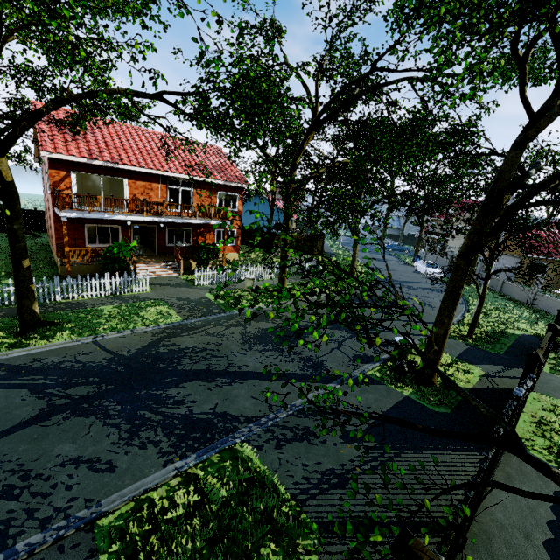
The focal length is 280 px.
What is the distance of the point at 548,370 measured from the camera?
11875 millimetres

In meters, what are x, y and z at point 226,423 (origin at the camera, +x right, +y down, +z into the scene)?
(-1.40, 3.73, 7.30)

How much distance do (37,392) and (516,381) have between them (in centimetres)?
1594

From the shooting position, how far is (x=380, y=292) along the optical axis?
70.6 feet

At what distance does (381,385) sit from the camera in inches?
379

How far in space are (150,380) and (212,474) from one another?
3.85m

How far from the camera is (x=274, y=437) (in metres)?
6.98

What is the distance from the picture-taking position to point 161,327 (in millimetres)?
12031

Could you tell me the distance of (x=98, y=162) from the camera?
54.2 ft

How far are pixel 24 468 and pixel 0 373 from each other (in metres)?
4.13

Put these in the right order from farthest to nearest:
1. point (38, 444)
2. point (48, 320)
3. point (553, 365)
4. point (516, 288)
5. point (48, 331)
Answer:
point (516, 288) > point (553, 365) > point (48, 320) > point (48, 331) > point (38, 444)

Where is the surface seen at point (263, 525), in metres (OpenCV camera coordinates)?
(-0.29, 4.38, 4.99)

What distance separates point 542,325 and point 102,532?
78.6 ft

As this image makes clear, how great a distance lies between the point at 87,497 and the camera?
5.21m

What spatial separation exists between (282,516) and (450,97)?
2119 inches

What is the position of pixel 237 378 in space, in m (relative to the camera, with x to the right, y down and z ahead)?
(-1.39, 3.22, 9.16)

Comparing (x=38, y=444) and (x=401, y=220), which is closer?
(x=38, y=444)

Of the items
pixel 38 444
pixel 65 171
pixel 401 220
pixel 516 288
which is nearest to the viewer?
pixel 38 444

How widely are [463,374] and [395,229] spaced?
64.8m

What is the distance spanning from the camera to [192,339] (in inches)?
446

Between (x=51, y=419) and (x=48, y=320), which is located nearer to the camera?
(x=51, y=419)

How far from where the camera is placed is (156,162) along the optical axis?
19094mm

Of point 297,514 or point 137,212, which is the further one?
point 137,212
